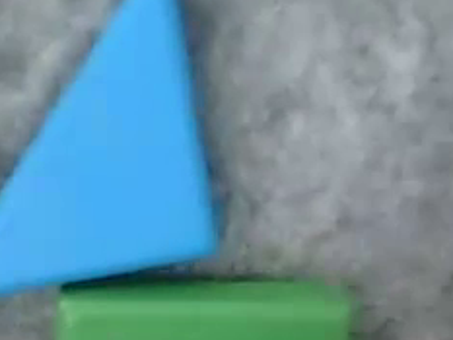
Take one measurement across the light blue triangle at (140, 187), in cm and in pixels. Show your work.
True span ≈ 2.4 cm
Edges: (43, 124), (217, 237)
Apparent span = √((217 - 43)² + (237 - 124)²) = 207 px
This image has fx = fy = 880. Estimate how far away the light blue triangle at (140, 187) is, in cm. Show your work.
Distance = focal length × true span / apparent span = 880 × 2.4 / 207 = 10.2 cm
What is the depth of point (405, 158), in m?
0.112
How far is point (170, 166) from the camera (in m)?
0.103
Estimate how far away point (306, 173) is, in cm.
11.2
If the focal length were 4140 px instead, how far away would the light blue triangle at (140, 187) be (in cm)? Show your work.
Distance = focal length × true span / apparent span = 4140 × 2.4 / 207 = 48.0 cm
